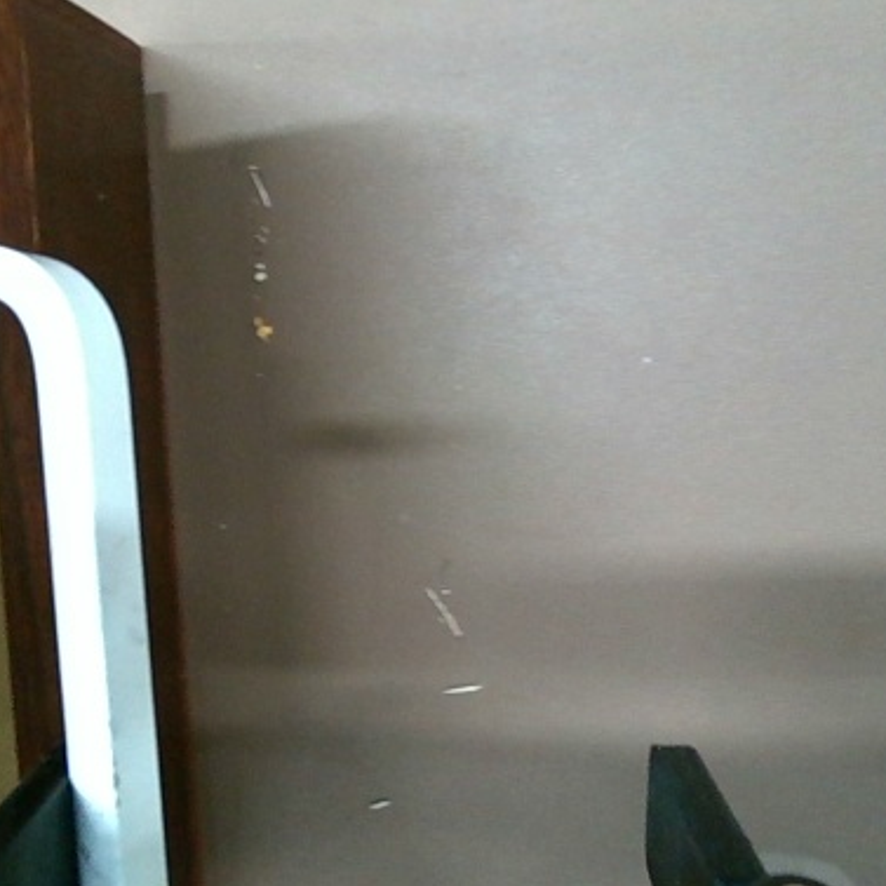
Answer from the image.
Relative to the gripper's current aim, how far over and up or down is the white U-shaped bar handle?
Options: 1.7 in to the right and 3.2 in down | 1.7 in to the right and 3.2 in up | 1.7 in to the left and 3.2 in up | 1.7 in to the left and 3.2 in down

1.7 in to the left and 3.2 in up

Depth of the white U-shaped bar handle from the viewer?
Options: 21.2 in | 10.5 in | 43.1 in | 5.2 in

5.2 in

